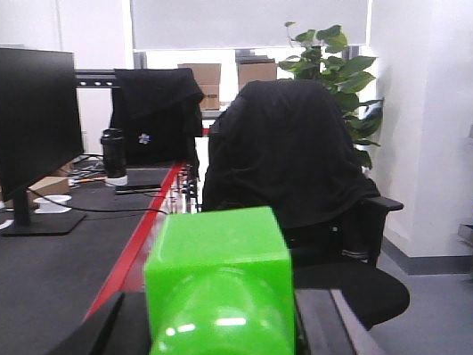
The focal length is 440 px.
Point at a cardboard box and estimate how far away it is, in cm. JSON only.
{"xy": [257, 70], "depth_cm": 273.5}
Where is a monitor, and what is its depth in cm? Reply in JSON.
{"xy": [29, 85], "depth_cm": 107.1}
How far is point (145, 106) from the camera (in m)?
1.880
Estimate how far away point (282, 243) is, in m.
0.097
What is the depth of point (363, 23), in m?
3.042
